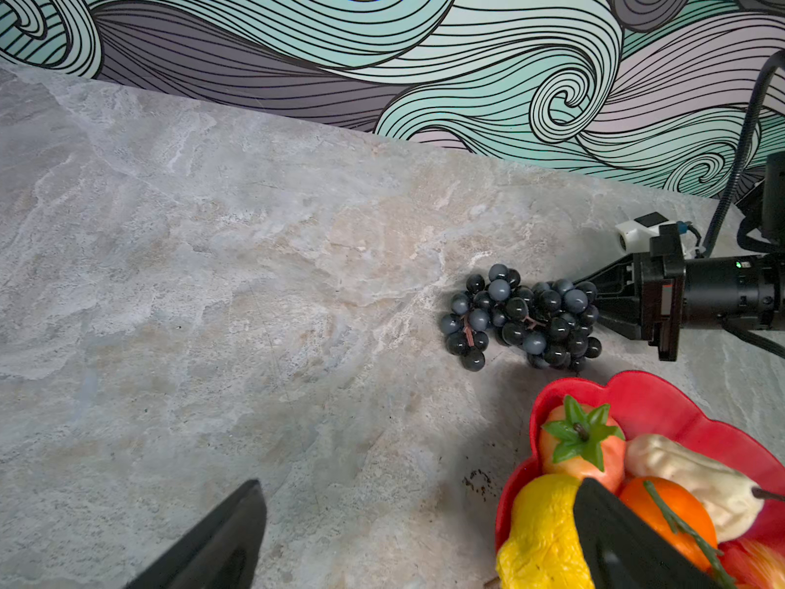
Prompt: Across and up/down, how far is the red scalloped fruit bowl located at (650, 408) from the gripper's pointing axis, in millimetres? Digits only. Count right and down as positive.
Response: (185, 104)

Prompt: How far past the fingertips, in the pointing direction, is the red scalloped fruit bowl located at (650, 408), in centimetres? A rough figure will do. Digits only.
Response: 14

